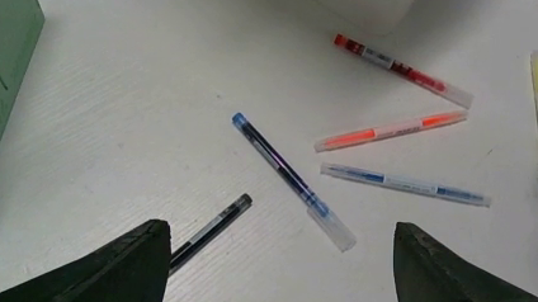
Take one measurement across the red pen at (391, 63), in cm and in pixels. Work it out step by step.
Real size ≈ 14.2 cm
Edge pixels: (336, 36), (470, 102)
Size in pixels = sqrt((470 - 336)^2 + (102 - 36)^2) = 149 px
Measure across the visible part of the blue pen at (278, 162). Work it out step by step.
Real size ≈ 14.3 cm
Edge pixels: (237, 114), (351, 247)
Size in pixels = sqrt((351 - 237)^2 + (247 - 114)^2) = 175 px
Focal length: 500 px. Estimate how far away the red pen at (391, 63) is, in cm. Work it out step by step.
Depth = focal length * real size / size in pixels = 500 * 14.2 / 149 = 47.7 cm
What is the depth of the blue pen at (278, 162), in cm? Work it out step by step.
Depth = focal length * real size / size in pixels = 500 * 14.3 / 175 = 40.9 cm
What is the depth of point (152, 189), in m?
0.38
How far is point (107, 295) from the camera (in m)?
0.10
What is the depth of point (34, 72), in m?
0.40
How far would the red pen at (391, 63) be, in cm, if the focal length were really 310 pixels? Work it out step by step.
Depth = focal length * real size / size in pixels = 310 * 14.2 / 149 = 29.5 cm
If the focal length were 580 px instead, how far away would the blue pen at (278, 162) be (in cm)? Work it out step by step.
Depth = focal length * real size / size in pixels = 580 * 14.3 / 175 = 47.4 cm
